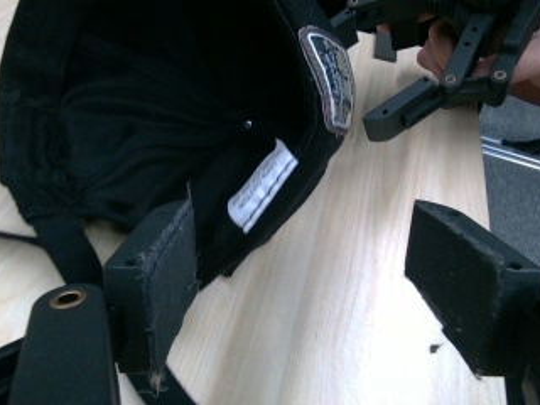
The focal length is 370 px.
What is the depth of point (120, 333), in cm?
6.8
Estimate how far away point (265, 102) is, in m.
0.240
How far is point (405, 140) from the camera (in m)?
0.271
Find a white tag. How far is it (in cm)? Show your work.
Pixel: (248, 203)
Edges: (235, 221), (289, 151)
Apparent size = sqrt((289 - 235)^2 + (221 - 151)^2) = 88 px
Actual size ≈ 2.9 cm
Depth = focal length * actual size / apparent size = 370 * 2.9 / 88 = 12.2 cm
